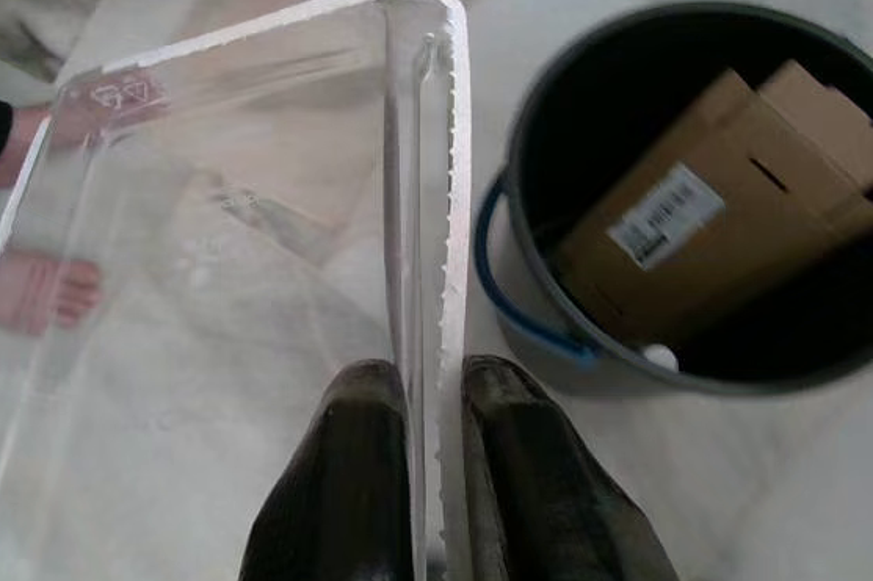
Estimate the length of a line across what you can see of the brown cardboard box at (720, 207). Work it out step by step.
True span ≈ 15.5 cm
Opposite edges: (657, 144), (789, 276)
Apparent span = √((789 − 657)² + (276 − 144)²) = 187 px
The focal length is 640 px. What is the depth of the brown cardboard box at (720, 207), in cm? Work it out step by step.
Distance = focal length × true span / apparent span = 640 × 15.5 / 187 = 53.0 cm
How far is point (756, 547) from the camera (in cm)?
63.3
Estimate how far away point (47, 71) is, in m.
0.84
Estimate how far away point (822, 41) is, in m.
0.46
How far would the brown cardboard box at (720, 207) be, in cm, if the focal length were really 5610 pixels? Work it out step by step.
Distance = focal length × true span / apparent span = 5610 × 15.5 / 187 = 465.0 cm
